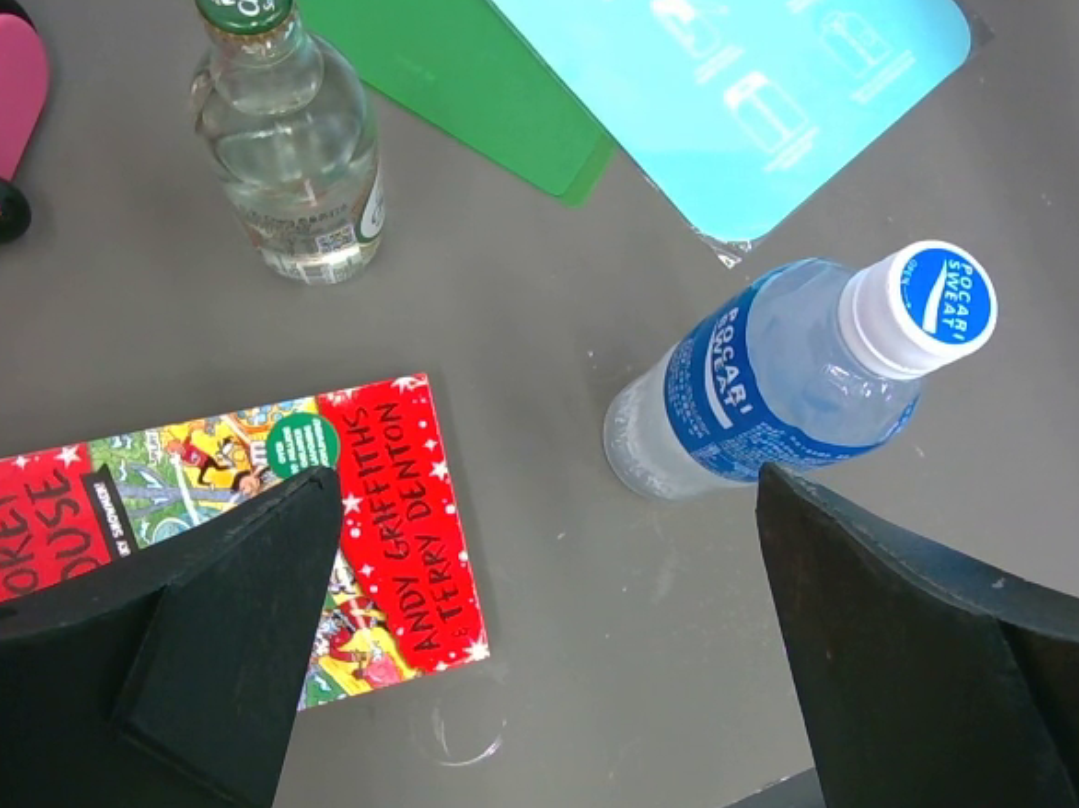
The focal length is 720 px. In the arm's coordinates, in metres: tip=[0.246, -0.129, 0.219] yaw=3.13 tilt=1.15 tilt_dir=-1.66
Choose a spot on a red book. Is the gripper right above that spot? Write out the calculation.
Red book: at (46, 516)
Going straight down, the gripper lands at: (481, 544)
Offset right in the image ≈ -0.182 m
Offset up in the image ≈ 0.009 m
Image right, in the arm's axes = (cos(yaw), sin(yaw)) = (cos(3.13), sin(3.13)) = (-1.000, 0.012)
Image up, in the arm's axes = (-sin(yaw), cos(yaw)) = (-0.012, -1.000)
Move = offset right × image right + offset up × image up = -0.182 × (-1.000, 0.012) + 0.009 × (-0.012, -1.000) = (0.182, -0.011) m
Goal = tip + move = (0.246, -0.129) + (0.182, -0.011) = (0.428, -0.140) m
Length of the move = √(0.182² + (-0.011)²) = 0.182 m
Lined up (within 0.02 m)? 0.182 ≥ 0.02, so no
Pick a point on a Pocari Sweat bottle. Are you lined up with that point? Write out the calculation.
Pocari Sweat bottle: at (800, 374)
Going straight down, the gripper lands at: (481, 544)
Offset right in the image ≈ 0.077 m
Offset up in the image ≈ 0.036 m
Image right, in the arm's axes = (cos(yaw), sin(yaw)) = (cos(3.13), sin(3.13)) = (-1.000, 0.012)
Image up, in the arm's axes = (-sin(yaw), cos(yaw)) = (-0.012, -1.000)
Move = offset right × image right + offset up × image up = 0.077 × (-1.000, 0.012) + 0.036 × (-0.012, -1.000) = (-0.077, -0.035) m
Goal = tip + move = (0.246, -0.129) + (-0.077, -0.035) = (0.169, -0.164) m
Length of the move = √((-0.077)² + (-0.035)²) = 0.085 m
Lined up (within 0.02 m)? 0.085 ≥ 0.02, so no
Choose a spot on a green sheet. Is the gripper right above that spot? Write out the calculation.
Green sheet: at (418, 34)
Going straight down, the gripper lands at: (481, 544)
Offset right in the image ≈ -0.041 m
Offset up in the image ≈ 0.273 m
Image right, in the arm's axes = (cos(yaw), sin(yaw)) = (cos(3.13), sin(3.13)) = (-1.000, 0.012)
Image up, in the arm's axes = (-sin(yaw), cos(yaw)) = (-0.012, -1.000)
Move = offset right × image right + offset up × image up = -0.041 × (-1.000, 0.012) + 0.273 × (-0.012, -1.000) = (0.038, -0.273) m
Goal = tip + move = (0.246, -0.129) + (0.038, -0.273) = (0.284, -0.402) m
Length of the move = √(0.038² + (-0.273)²) = 0.276 m
Lined up (within 0.02 m)? 0.276 ≥ 0.02, so no
